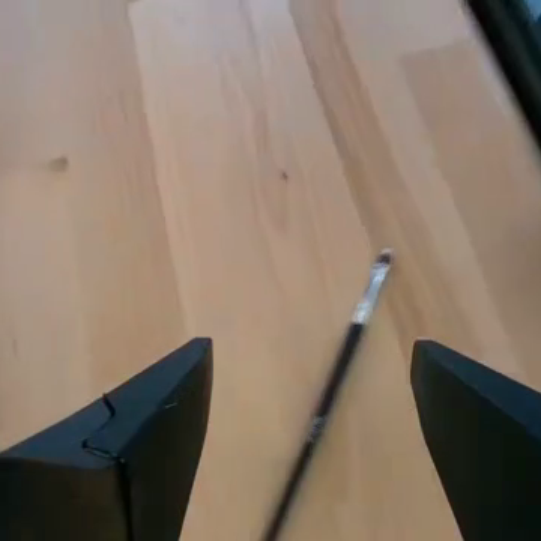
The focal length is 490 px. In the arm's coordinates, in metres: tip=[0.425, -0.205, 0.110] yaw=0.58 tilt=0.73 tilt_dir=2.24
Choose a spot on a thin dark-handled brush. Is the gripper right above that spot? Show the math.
Thin dark-handled brush: at (340, 361)
Where the gripper would land: (311, 411)
Error right in the picture ≈ 0.014 m
Error up in the picture ≈ 0.021 m
Picture right, in the arm's axes = (cos(yaw), sin(yaw)) = (cos(0.58), sin(0.58)) = (0.836, 0.548)
Picture up, in the arm's axes = (-sin(yaw), cos(yaw)) = (-0.548, 0.836)
Move = error right · picture right + error up · picture up = 0.014 · (0.836, 0.548) + 0.021 · (-0.548, 0.836) = (0.000, 0.025) m
New position = tip + move = (0.425, -0.205) + (0.000, 0.025) = (0.425, -0.180) m
Length of the move = √(0.000² + 0.025²) = 0.025 m
Lined up (within 0.02 m)? 0.025 ≥ 0.02, so no
